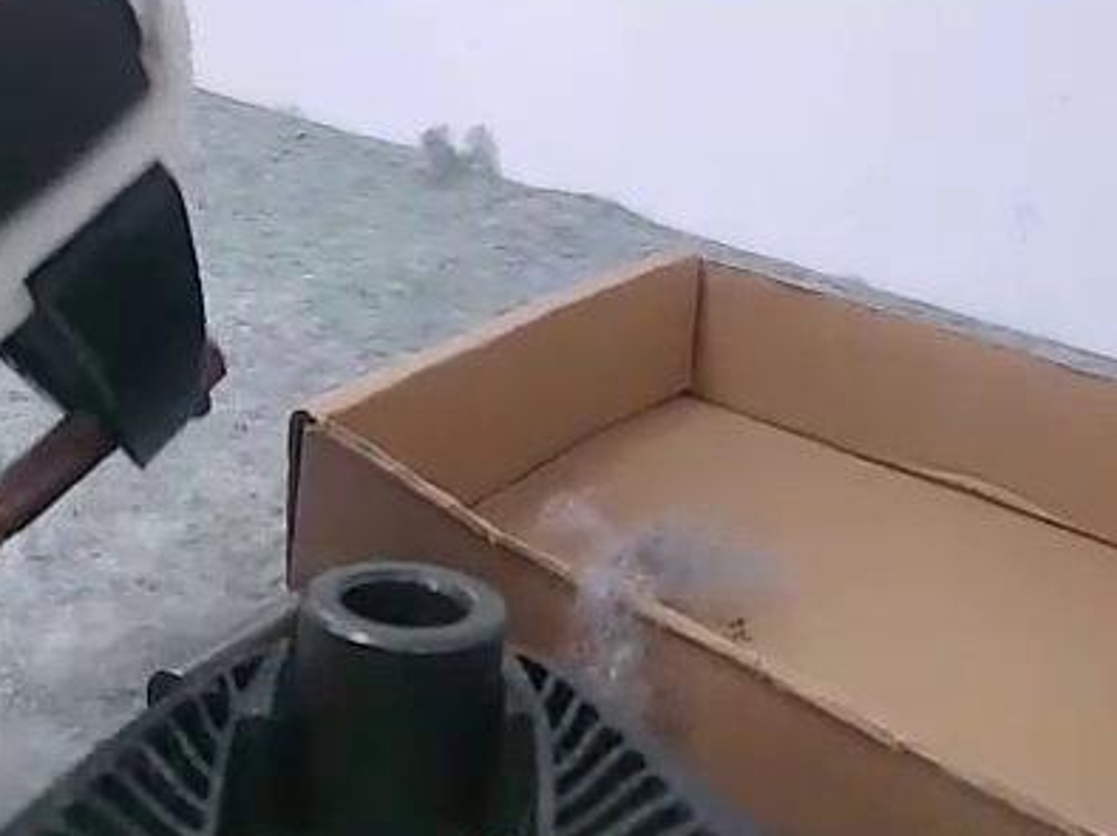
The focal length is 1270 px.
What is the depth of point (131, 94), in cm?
14.8
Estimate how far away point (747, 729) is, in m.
0.189
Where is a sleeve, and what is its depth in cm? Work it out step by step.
Position in the image: (386, 786)
Edges: (293, 766), (504, 790)
Span in the image = √((504 - 293)² + (790 - 766)²) = 212 px
True span ≈ 1.8 cm
Depth = focal length × true span / span in the image = 1270 × 1.8 / 212 = 10.8 cm
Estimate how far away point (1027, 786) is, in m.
0.219
